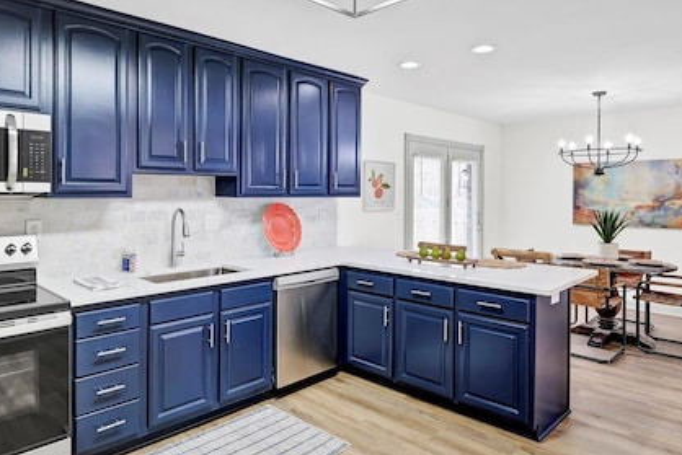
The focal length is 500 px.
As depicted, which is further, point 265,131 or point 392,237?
point 392,237

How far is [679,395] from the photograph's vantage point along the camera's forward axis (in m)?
3.82

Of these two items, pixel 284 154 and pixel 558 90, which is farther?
pixel 558 90

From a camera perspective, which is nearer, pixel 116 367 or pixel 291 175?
pixel 116 367

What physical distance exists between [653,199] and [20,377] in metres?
6.67

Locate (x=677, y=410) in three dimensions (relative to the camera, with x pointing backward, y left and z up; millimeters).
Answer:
(-3567, -2207, -1198)

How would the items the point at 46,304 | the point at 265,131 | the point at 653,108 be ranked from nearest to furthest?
the point at 46,304 → the point at 265,131 → the point at 653,108

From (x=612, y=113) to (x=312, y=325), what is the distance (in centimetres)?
494

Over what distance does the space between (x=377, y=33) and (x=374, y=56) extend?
53cm

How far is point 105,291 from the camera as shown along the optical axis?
255 cm

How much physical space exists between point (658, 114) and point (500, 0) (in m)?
4.54

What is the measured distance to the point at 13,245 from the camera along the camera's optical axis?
252 centimetres

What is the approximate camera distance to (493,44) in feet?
11.3

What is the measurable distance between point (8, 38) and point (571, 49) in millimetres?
3530

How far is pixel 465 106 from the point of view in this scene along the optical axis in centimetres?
585

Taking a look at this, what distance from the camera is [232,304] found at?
3.13 metres

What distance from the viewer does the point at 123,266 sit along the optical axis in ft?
10.3

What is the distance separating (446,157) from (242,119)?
11.2 feet

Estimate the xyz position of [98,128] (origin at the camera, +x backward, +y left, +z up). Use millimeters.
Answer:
(-2707, 1374, 563)

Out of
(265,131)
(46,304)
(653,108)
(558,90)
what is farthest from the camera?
(653,108)

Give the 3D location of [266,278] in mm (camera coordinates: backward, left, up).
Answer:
(-3323, 503, -333)

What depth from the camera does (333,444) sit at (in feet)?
9.51

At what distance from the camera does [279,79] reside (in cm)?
374
